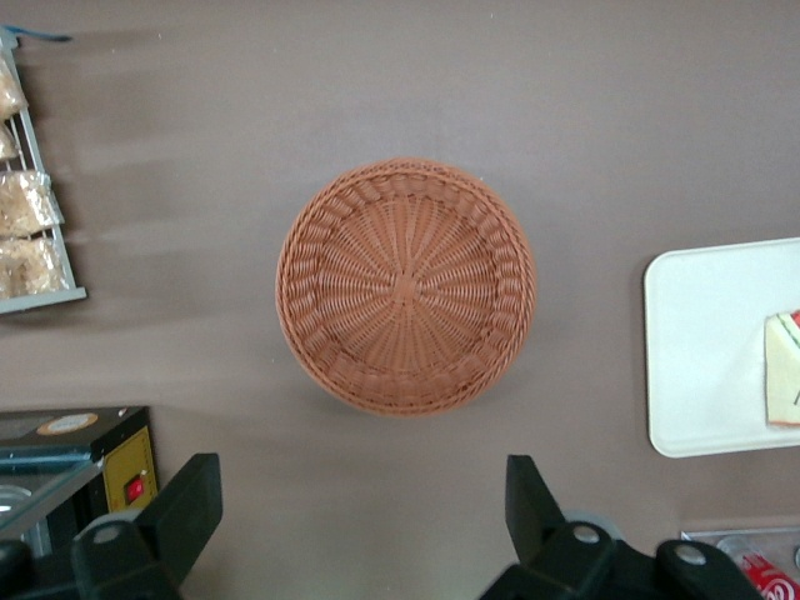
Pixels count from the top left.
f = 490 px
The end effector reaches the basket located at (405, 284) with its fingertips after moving 17 millimetres to the right, 8 millimetres up and 428 millimetres forward.
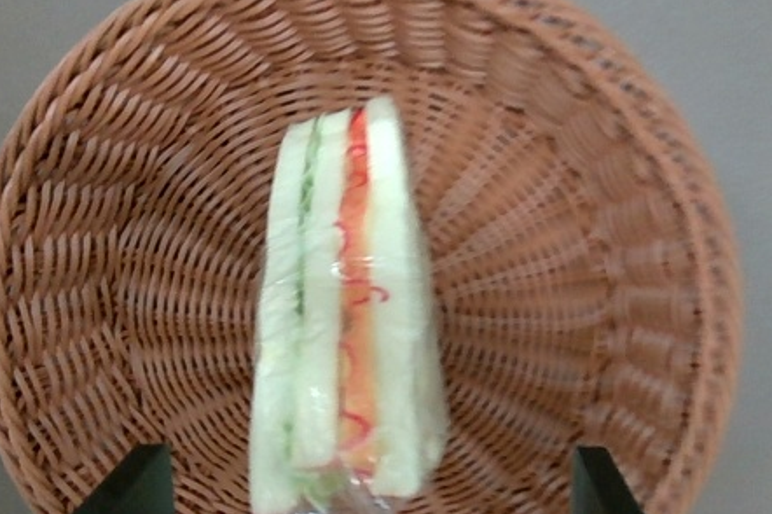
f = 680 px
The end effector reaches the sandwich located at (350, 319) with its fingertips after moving 11 millimetres to the left, 21 millimetres up and 46 millimetres forward.
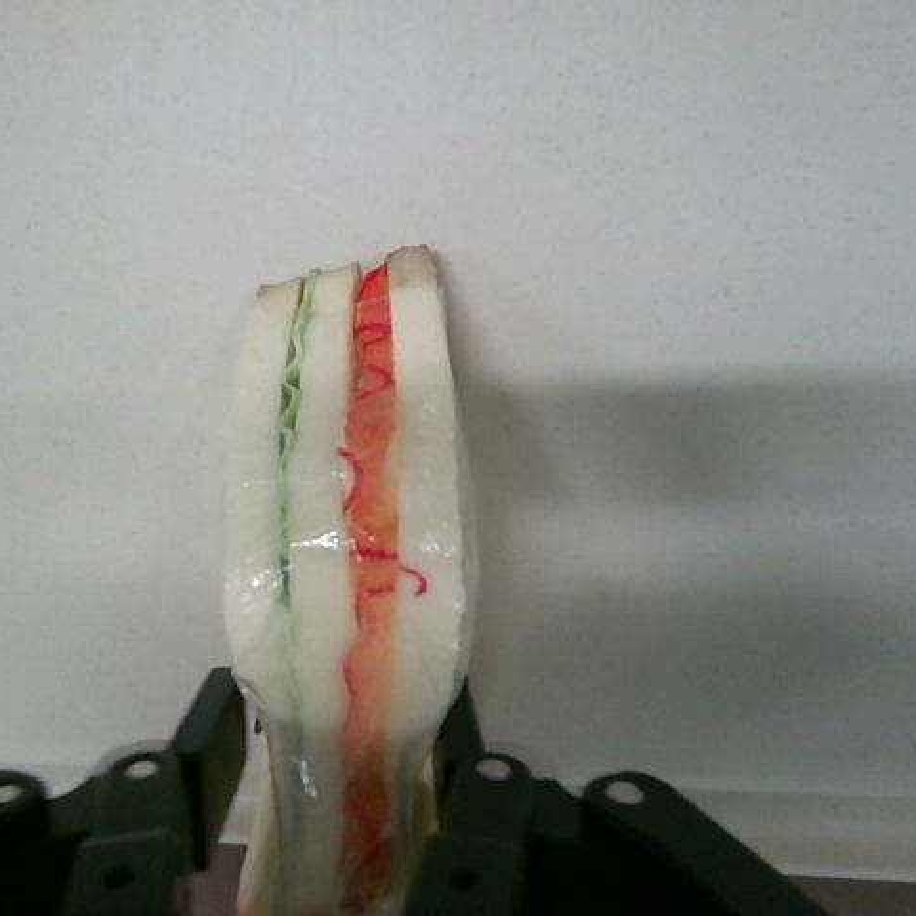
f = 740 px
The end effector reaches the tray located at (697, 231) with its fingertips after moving 84 millimetres to the right, 105 millimetres up and 30 millimetres forward.
